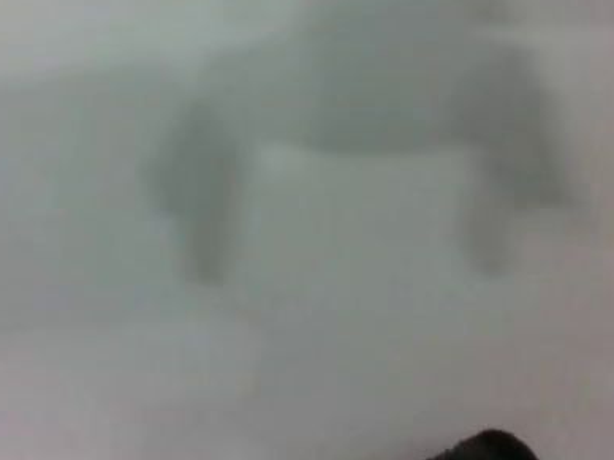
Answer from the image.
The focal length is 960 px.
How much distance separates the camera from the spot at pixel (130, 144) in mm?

Approx. 275 mm

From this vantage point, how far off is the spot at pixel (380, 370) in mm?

Approx. 253 mm

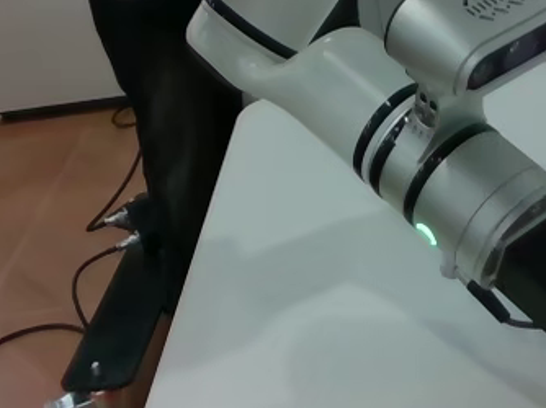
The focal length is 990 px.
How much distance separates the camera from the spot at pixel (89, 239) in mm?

Approx. 2139 mm

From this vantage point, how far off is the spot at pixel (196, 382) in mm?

Approx. 526 mm

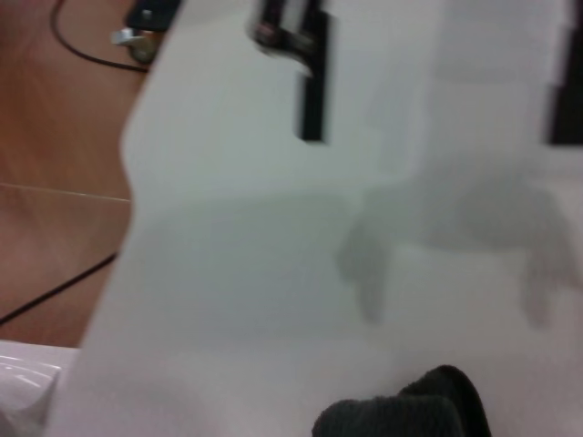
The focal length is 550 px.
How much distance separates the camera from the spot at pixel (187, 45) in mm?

Approx. 355 mm

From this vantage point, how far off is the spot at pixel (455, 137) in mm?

Approx. 315 mm

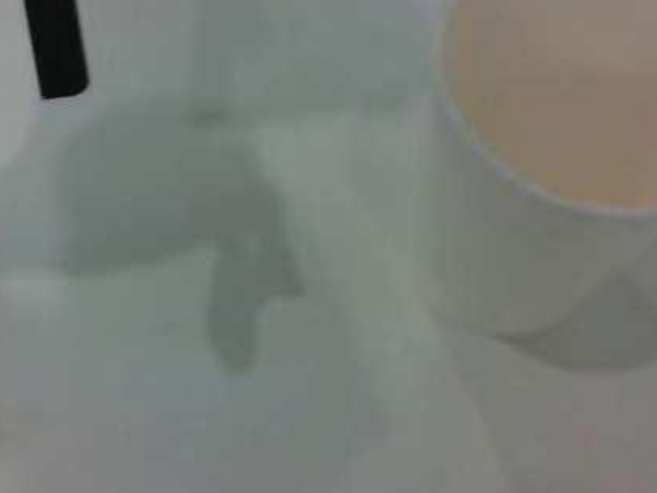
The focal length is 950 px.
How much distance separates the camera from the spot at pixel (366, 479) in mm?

Approx. 263 mm

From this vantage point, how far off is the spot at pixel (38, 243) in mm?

Approx. 287 mm

